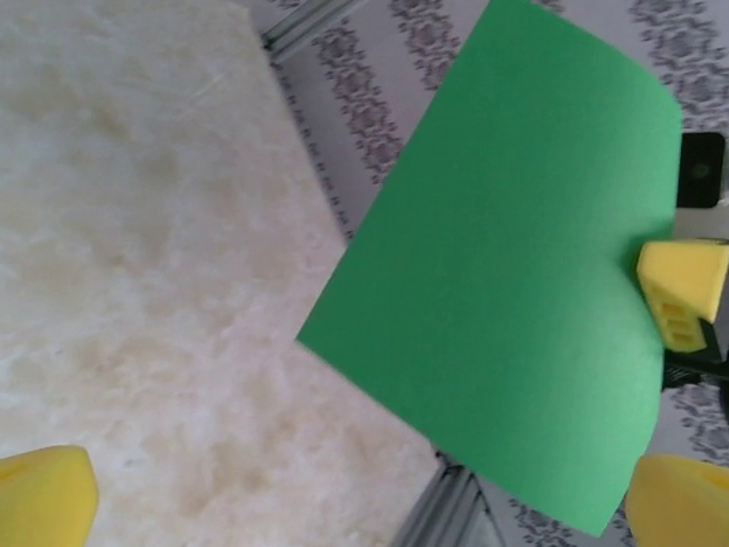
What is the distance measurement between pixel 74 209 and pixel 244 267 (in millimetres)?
179

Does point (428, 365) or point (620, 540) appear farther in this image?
point (620, 540)

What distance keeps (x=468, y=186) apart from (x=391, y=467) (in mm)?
509

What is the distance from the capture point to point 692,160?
272mm

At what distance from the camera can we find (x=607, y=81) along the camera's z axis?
0.686 ft

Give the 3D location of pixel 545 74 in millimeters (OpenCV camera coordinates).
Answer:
(69, -76, 206)

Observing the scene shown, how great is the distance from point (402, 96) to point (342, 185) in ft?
0.527

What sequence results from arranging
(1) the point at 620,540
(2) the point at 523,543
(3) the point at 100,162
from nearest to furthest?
(3) the point at 100,162 → (1) the point at 620,540 → (2) the point at 523,543

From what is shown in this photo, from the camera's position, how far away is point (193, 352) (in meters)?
0.443

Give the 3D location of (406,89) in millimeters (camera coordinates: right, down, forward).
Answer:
(62, -269, 790)

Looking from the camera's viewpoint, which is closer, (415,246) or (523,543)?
(415,246)

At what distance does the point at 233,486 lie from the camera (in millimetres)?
423

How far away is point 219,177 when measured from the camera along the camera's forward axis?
0.565 meters

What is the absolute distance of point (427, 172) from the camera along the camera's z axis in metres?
0.201

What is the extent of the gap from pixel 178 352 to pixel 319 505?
20.2 cm

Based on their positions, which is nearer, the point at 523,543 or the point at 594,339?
the point at 594,339

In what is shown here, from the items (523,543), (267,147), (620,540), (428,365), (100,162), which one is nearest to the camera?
(428,365)

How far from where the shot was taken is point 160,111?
20.62 inches

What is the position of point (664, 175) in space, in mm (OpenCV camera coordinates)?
(122, -40, 219)

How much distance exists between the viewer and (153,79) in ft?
1.746

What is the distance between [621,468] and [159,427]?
1.003 feet

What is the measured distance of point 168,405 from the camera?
40.1 cm

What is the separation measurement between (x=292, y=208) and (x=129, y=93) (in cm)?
23.2
